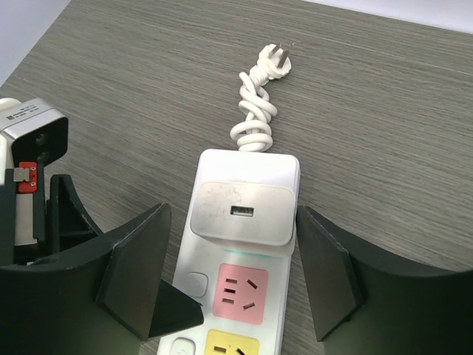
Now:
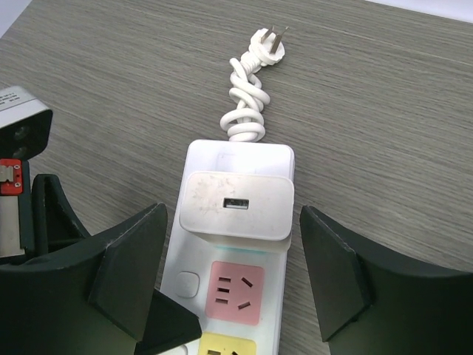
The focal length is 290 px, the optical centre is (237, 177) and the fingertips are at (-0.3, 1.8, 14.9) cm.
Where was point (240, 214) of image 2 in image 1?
[245, 220]
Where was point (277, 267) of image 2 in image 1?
[281, 270]
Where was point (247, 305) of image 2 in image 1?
[251, 306]
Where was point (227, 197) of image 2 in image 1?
[234, 204]
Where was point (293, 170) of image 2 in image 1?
[297, 180]
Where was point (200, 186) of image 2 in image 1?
[210, 194]
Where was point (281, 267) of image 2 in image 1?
[284, 270]
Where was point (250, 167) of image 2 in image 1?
[256, 177]
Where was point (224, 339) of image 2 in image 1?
[229, 336]
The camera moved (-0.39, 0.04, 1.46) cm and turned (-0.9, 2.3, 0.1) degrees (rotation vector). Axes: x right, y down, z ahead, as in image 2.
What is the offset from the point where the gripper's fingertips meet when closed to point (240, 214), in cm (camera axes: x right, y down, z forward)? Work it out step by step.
In image 1: (245, 220)
Lens distortion: small
Without the rotation = (245, 220) rotated by (0.9, -2.3, -0.1) degrees = (233, 215)
Disparity in x = 233 − 240 = -7 px, too small to triangulate
Estimated depth ≈ 13.5 cm
Right of the camera = (x − centre x) × depth / focal length = (240 − 237) × 13.5 / 290 = 0.1 cm
Down from the camera = (y − centre y) × depth / focal length = (214 − 177) × 13.5 / 290 = 1.7 cm
From the fingertips = (right, down, depth) − fingertips = (0.1, 1.7, 13.5) − (-0.3, 1.8, 14.9) = (0.4, -0.1, -1.4) cm
Would the fingertips close on that exact spot? maybe
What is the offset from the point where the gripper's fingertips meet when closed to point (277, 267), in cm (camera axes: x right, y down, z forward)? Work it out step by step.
In image 1: (281, 270)
Lens distortion: small
Without the rotation = (281, 270) rotated by (0.9, -2.3, -0.1) degrees = (269, 264)
Disparity in x = 269 − 277 = -8 px, too small to triangulate
Estimated depth ≈ 17.8 cm
Right of the camera = (x − centre x) × depth / focal length = (277 − 237) × 17.8 / 290 = 2.5 cm
Down from the camera = (y − centre y) × depth / focal length = (267 − 177) × 17.8 / 290 = 5.5 cm
From the fingertips = (right, down, depth) − fingertips = (2.5, 5.5, 17.8) − (-0.3, 1.8, 14.9) = (2.8, 3.7, 2.9) cm
Would the fingertips close on that exact spot? no
